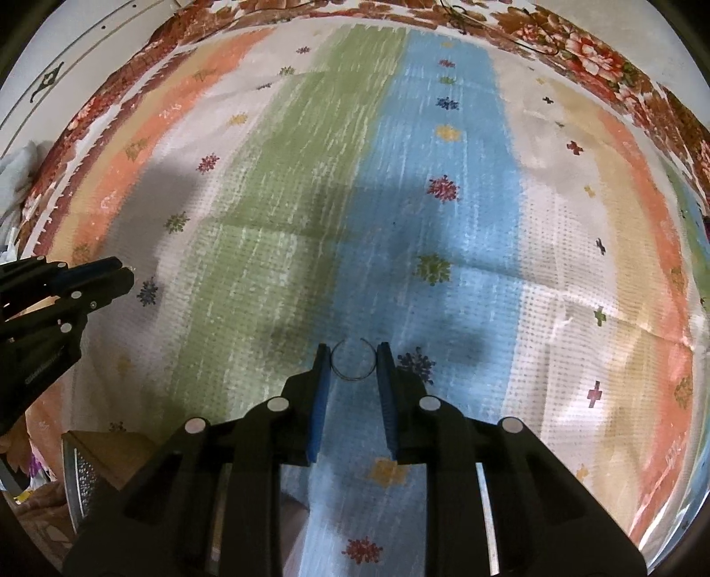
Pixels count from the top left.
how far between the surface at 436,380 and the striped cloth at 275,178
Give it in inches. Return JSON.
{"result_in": 6.7}
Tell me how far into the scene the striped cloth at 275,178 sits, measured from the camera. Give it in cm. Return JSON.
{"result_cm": 18.1}
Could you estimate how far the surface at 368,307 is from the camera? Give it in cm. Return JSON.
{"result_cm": 15.1}
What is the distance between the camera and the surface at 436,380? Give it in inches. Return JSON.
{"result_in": 5.4}
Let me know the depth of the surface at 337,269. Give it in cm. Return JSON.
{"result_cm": 15.8}
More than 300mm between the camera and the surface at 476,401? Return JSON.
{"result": false}
